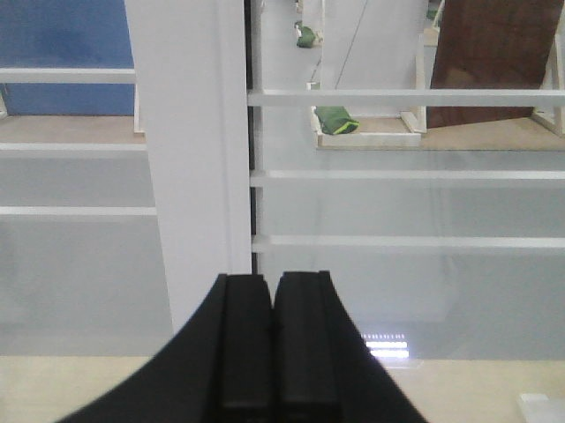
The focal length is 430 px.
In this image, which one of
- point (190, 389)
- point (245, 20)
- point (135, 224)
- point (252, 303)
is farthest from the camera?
point (135, 224)

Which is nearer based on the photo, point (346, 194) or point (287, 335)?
point (287, 335)

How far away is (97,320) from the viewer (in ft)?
2.044

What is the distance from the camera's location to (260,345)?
8.9cm

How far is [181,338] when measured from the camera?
8.6cm

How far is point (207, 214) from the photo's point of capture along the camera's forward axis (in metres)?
0.363

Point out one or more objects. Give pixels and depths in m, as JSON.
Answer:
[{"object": "white stile", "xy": [194, 177], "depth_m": 0.347}]

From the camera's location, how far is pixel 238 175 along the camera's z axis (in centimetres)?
34.7

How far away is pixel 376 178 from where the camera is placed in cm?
38.0

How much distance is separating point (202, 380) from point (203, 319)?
21 mm

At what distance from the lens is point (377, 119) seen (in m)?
0.361

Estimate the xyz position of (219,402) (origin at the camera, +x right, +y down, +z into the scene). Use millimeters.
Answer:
(-10, 36, 75)

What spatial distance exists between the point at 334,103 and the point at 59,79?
0.236m

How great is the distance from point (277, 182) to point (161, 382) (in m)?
0.290

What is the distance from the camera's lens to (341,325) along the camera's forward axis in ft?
0.307

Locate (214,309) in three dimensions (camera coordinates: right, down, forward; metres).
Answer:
(-0.014, 0.026, 0.098)

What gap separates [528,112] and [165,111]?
0.301 metres

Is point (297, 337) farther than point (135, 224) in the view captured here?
No
